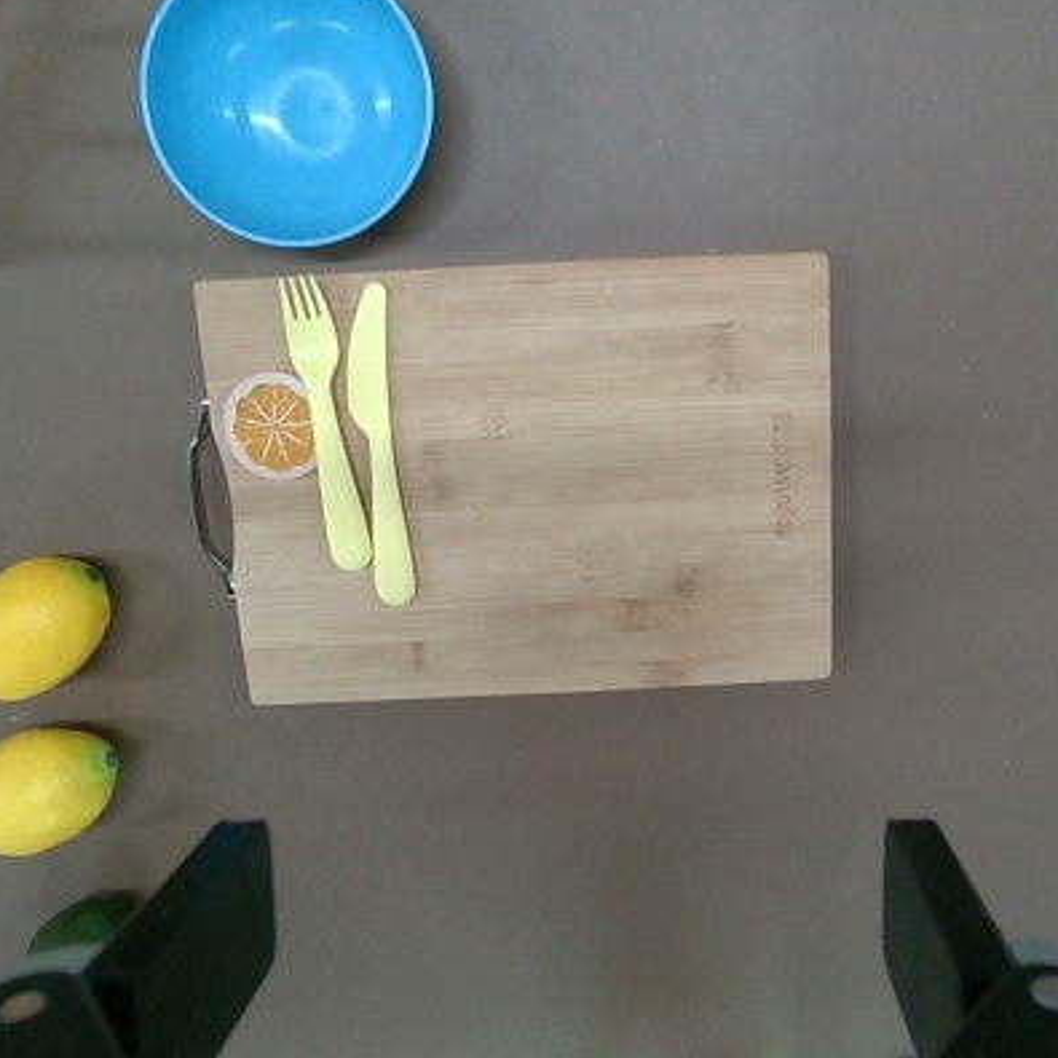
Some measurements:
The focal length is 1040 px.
the orange near (266, 419) measured width (cm): 4.6
distance from the orange near (266, 419) to the cutting board near (617, 432) (cm): 18.4
